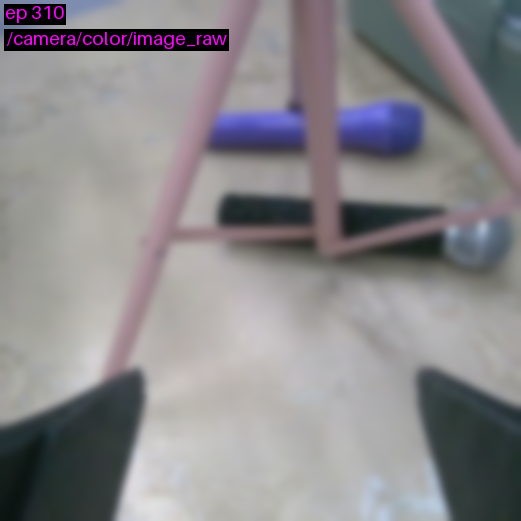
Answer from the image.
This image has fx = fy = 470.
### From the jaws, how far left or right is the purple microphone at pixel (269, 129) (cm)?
left 1.0cm

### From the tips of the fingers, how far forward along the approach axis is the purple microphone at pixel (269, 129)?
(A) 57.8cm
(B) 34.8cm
(B)

